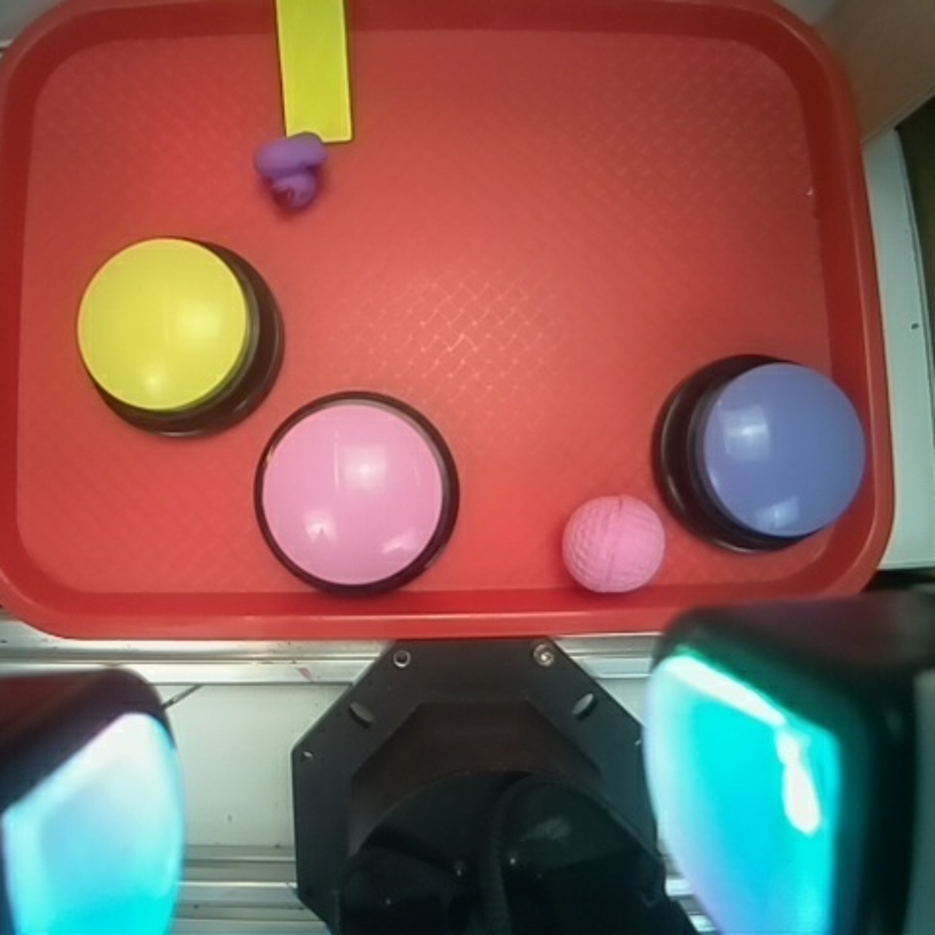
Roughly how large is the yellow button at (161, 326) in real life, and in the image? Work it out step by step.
Real size ~ 6.7 cm
Endpoints: (78, 326), (250, 326)
Size in pixels = 250 - 78 = 172 px
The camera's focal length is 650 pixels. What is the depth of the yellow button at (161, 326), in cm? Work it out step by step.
Depth = focal length * real size / size in pixels = 650 * 6.7 / 172 = 25.3 cm
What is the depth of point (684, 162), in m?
0.287
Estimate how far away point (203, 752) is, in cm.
27.3
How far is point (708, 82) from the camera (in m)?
0.289
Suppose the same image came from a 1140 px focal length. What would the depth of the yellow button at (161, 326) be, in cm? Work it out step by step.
Depth = focal length * real size / size in pixels = 1140 * 6.7 / 172 = 44.4 cm
